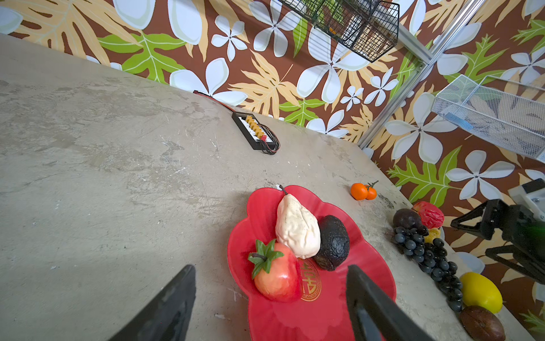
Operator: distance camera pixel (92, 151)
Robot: 27.8 cm, roughly.
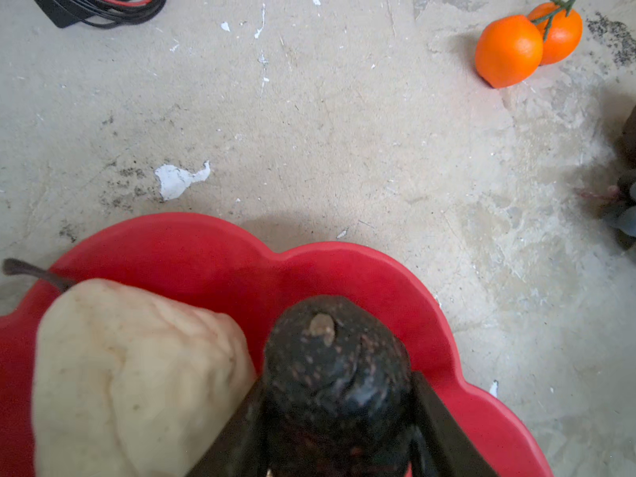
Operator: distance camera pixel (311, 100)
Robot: 18.4 cm, roughly.
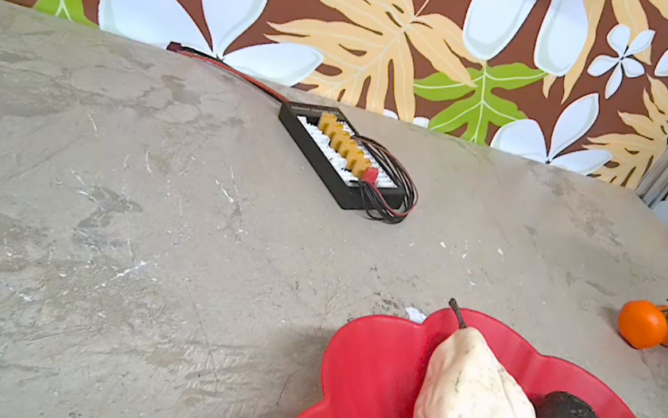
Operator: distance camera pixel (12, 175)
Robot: 36.0 cm, roughly.
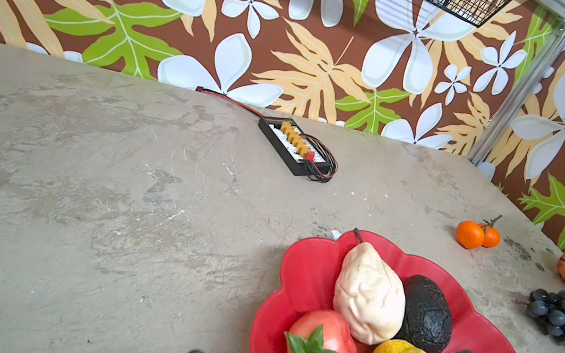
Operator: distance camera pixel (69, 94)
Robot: 47.4 cm, roughly.
